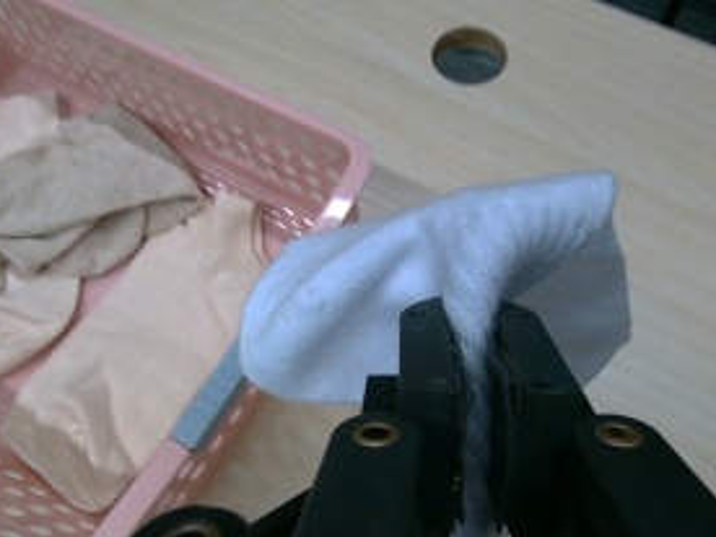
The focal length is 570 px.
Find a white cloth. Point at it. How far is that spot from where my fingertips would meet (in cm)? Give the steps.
Where the fingertips would meet: pixel (458, 343), depth ≈ 11.2 cm
White cloth: pixel (105, 398), depth ≈ 28.5 cm
Forward = object depth − fingertip depth = 28.5 − 11.2 = 17.3 cm
Right of the fingertips ≈ -16.6 cm
Down from the fingertips ≈ 3.8 cm
Total distance = √(forward² + right² + down²) = √(17.3² + (-16.6)² + 3.8²) = 24.3 cm
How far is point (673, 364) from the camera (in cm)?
29.4
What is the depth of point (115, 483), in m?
0.267
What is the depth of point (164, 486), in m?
0.200
